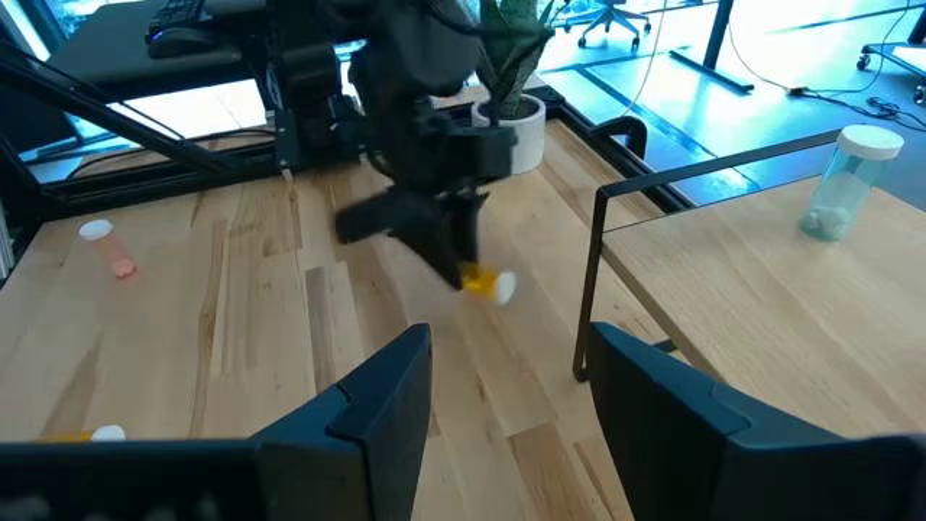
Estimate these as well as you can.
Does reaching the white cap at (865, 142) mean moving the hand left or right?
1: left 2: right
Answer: 2
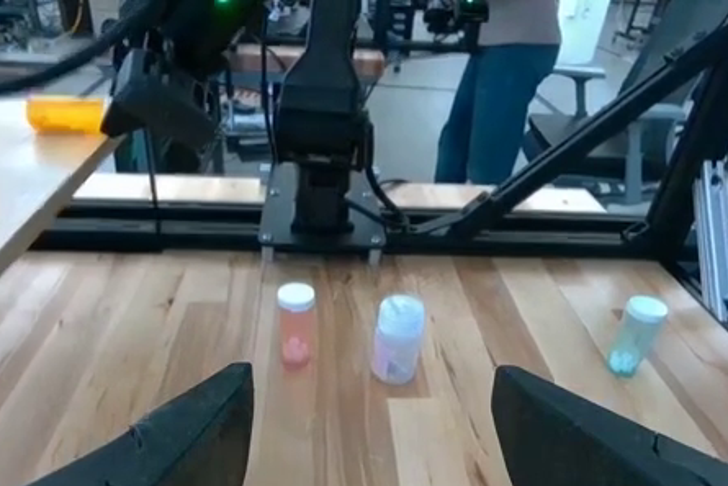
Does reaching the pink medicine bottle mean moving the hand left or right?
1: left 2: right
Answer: 1
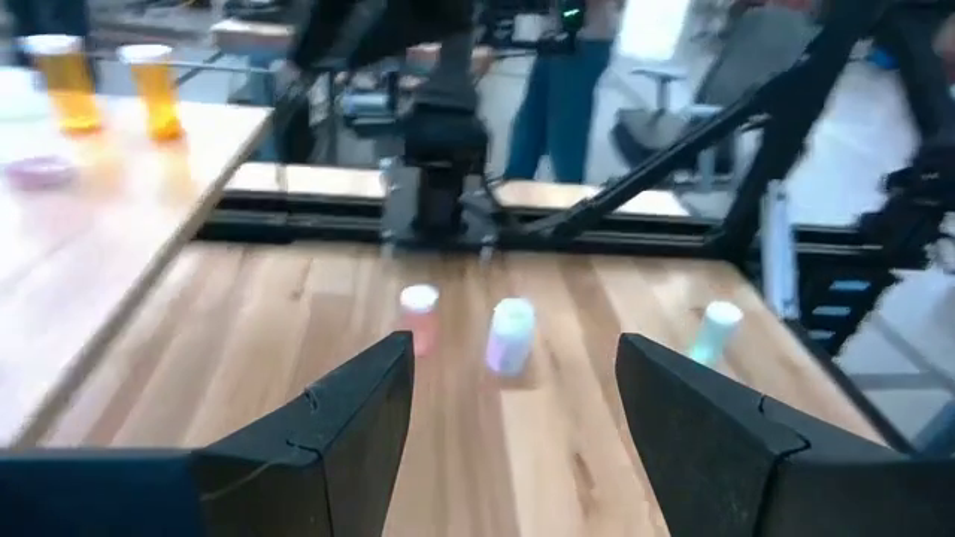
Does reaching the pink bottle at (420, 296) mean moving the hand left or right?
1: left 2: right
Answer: 1
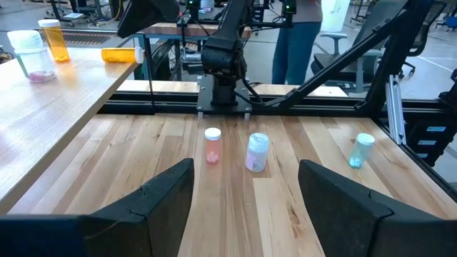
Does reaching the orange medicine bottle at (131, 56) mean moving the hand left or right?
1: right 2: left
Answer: 2
